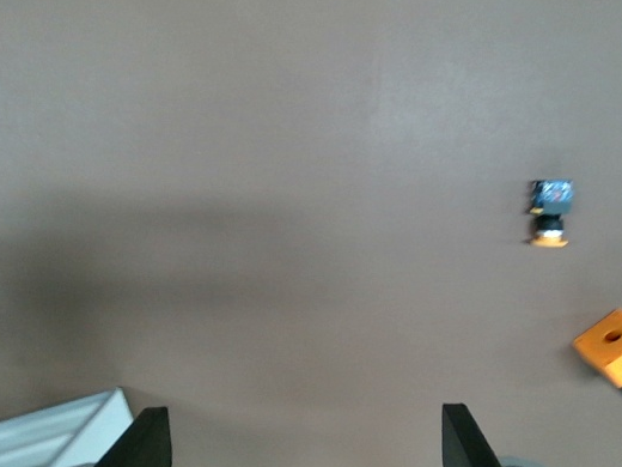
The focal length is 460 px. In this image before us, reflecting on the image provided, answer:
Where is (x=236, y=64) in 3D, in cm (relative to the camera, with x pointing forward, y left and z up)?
(53.1, 8.4, 19.1)

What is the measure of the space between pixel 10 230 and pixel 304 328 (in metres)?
0.375

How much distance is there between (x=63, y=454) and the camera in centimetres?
46.0

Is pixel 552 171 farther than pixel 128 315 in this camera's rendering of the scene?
No

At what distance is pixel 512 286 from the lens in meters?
0.562

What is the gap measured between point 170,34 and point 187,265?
0.265 m

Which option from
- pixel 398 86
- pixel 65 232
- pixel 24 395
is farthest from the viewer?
pixel 24 395

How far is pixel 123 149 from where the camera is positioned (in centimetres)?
55.3

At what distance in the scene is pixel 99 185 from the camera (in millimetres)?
561

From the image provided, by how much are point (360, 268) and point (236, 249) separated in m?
0.153

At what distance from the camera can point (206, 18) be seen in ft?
1.721

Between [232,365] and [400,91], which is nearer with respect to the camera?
[400,91]

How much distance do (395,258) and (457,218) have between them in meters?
0.089

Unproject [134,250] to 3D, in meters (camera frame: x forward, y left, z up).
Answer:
(0.573, 0.214, -0.021)

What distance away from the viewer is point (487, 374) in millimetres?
584

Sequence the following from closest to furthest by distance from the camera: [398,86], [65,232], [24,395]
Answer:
[398,86] < [65,232] < [24,395]

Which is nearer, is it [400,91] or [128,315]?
[400,91]

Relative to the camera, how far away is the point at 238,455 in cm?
61.5

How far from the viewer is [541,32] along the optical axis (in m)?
0.510

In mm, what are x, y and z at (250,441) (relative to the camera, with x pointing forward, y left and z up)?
(611, 80, -276)

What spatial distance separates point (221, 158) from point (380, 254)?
221mm

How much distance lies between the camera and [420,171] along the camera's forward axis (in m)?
0.543

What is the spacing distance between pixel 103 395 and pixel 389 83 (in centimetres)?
51.8
